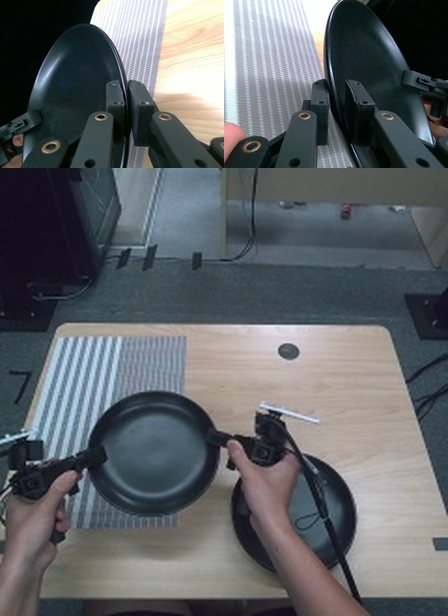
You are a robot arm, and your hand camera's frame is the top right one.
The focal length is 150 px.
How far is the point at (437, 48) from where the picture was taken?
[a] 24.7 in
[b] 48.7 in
b

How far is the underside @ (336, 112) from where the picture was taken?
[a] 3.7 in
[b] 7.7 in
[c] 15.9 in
a

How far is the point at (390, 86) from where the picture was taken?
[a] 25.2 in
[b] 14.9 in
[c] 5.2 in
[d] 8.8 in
d

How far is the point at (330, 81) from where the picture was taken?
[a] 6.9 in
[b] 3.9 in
b

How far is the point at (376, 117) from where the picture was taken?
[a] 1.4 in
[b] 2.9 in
b

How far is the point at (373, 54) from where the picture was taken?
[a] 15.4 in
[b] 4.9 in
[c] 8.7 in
c

